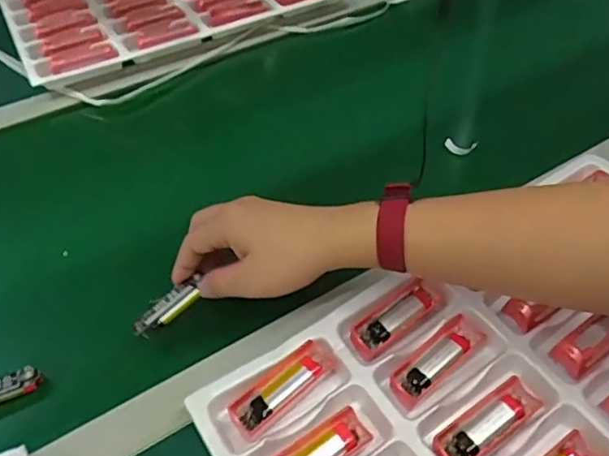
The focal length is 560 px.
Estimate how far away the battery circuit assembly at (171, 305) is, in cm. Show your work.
Endpoints: (134, 333), (200, 277)
Physical span ≈ 7.0 cm
Apparent span = sqrt((200 - 134)^2 + (333 - 277)^2) = 87 px
Depth = focal length * physical span / apparent span = 560 * 7.0 / 87 = 45.1 cm
